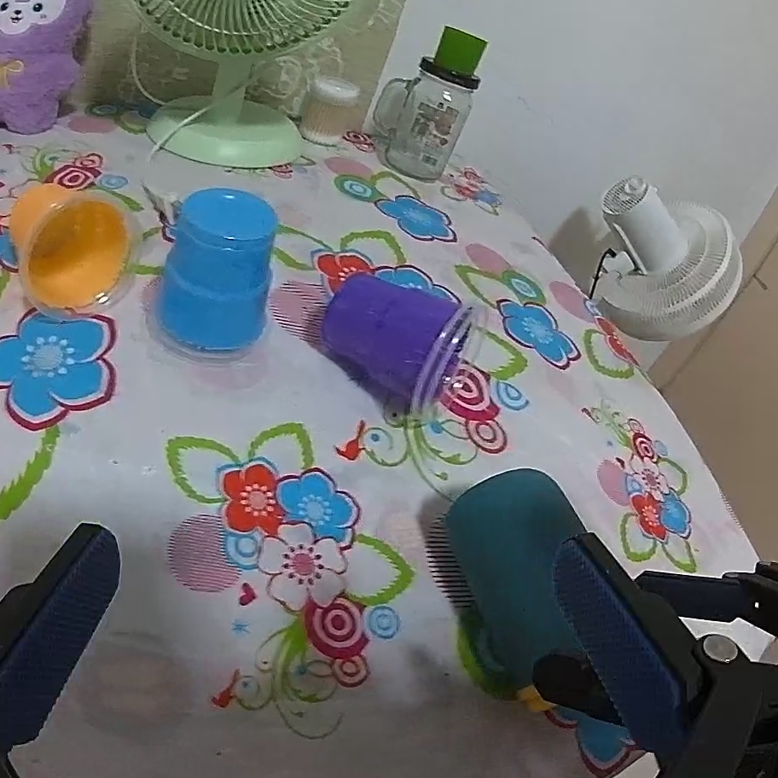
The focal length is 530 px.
Query: After the purple plush toy and the blue cup at (215,285) trade places, the purple plush toy ends up on which side of where it started in the image, right or left?
Result: right
Query: If someone wrongly assumed the blue cup at (215,285) and the purple plush toy were equally far from the camera, would they overestimate or underestimate how big the purple plush toy is compared with the blue cup at (215,285)?
Result: underestimate
Query: If you crop this photo a little at a time from the bottom edge, which of the purple cup at (409,339) or the purple plush toy gets cut off first?
Result: the purple cup
Query: If a sideways scanning beam hits the purple plush toy after the purple cup at (409,339), is it travelling toward the left or right?
Result: left
Query: Asked which side of the orange cup at (72,238) the purple cup at (409,339) is on, which answer would be the truth, left or right?
Result: right
Query: Would the lens need a longer focus distance for the purple plush toy than for the blue cup at (215,285)?
Result: yes
